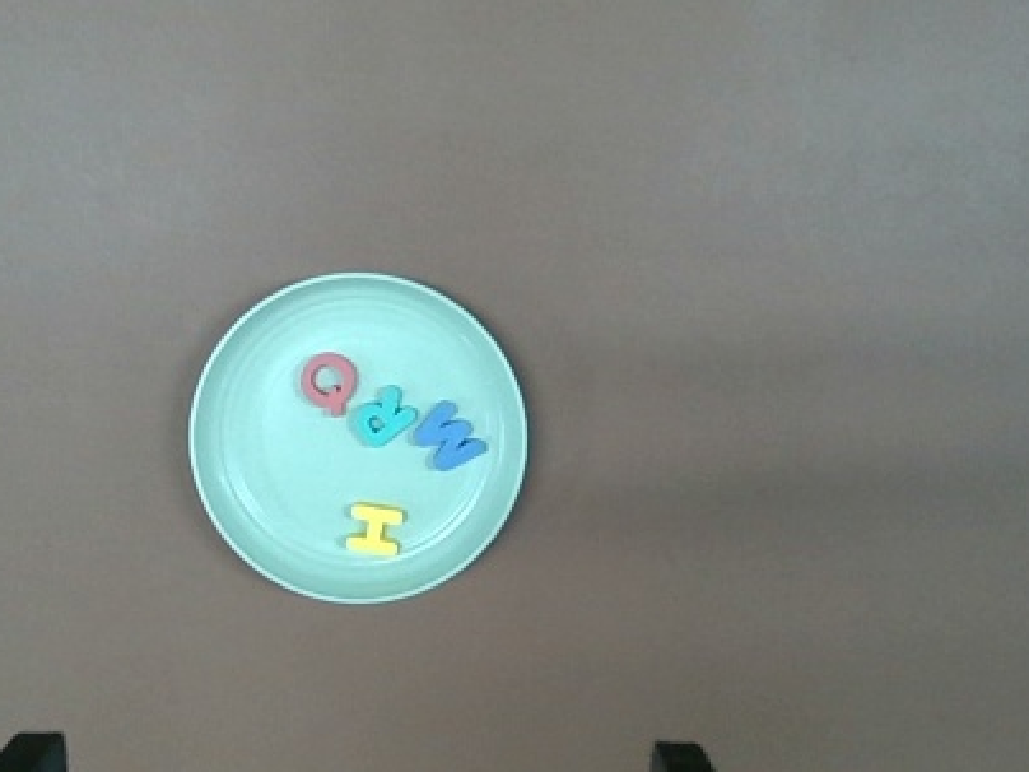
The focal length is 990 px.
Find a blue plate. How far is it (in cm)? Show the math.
Position in the image: (429, 452)
Endpoints: (189, 438), (525, 438)
Size in the image = 525 - 189 = 336 px
Real size ≈ 19.9 cm
Distance from the camera = focal length · real size / size in the image = 990 · 19.9 / 336 = 58.6 cm
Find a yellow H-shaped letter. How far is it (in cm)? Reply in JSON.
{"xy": [378, 515], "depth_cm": 61.0}
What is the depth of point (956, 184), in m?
0.601
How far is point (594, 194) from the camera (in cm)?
59.2
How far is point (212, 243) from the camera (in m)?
0.587
